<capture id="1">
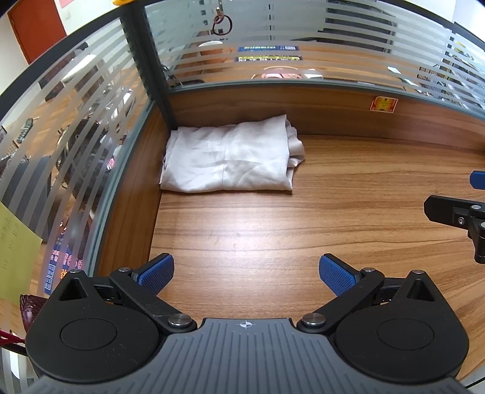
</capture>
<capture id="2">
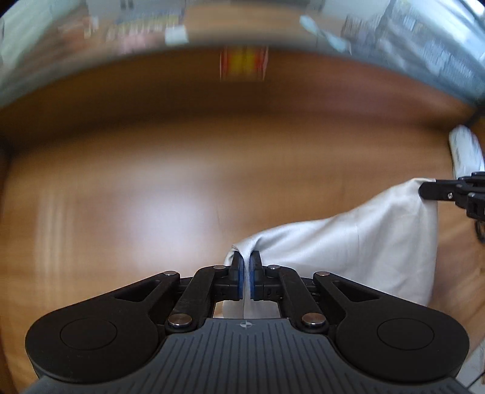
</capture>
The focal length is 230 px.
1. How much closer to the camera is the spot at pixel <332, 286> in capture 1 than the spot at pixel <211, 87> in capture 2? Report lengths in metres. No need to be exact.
0.19 meters
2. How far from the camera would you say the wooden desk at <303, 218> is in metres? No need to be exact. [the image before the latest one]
0.36 meters
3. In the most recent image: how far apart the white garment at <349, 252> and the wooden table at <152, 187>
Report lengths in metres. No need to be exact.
0.22 meters
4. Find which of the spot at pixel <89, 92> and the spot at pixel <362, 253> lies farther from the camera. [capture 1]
The spot at pixel <362, 253>
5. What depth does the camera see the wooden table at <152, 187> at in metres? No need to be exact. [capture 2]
0.26 meters
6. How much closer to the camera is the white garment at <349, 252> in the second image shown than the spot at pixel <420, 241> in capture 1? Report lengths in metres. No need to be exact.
0.17 meters
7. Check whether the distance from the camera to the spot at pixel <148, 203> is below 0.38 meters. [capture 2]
Yes
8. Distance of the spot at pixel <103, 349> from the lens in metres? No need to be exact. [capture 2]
0.04 meters
